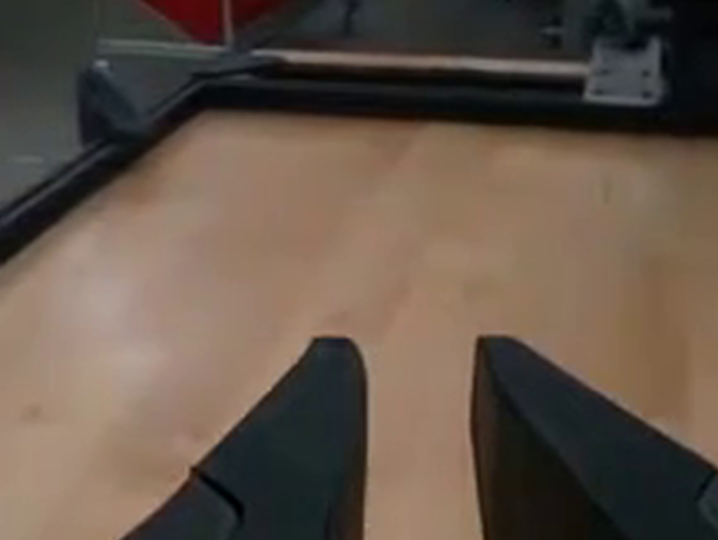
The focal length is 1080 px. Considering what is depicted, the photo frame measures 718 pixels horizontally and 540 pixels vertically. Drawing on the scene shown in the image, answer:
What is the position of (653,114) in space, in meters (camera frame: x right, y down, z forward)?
(0.198, -0.106, 0.722)

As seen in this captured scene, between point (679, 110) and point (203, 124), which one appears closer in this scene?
point (679, 110)

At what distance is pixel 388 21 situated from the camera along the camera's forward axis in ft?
12.27

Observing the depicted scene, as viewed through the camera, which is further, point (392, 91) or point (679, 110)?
point (392, 91)

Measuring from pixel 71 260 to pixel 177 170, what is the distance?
0.14 m

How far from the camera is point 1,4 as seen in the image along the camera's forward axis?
14.342ft

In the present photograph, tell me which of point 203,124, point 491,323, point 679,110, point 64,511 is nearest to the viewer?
point 64,511

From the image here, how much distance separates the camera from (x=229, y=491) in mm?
73

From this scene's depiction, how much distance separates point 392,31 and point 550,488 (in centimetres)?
366.3

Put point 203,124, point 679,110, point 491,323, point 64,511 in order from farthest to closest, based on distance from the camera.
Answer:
point 203,124
point 679,110
point 491,323
point 64,511

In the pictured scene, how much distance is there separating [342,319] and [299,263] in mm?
69

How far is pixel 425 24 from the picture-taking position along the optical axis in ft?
12.07

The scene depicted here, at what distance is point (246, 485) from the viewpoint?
0.242 ft

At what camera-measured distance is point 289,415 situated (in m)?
0.09

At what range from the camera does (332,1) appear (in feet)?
12.75

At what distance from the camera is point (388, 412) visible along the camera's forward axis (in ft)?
1.42

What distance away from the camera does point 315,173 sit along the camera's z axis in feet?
2.23

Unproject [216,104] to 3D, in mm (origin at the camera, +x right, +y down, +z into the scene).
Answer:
(-108, -126, 805)

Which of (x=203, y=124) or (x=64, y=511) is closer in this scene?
(x=64, y=511)

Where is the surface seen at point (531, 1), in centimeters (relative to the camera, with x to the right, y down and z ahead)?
(64.4, -100.9, 398.7)

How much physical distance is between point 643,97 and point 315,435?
697 mm

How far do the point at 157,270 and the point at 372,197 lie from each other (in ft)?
0.48

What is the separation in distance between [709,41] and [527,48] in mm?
2768
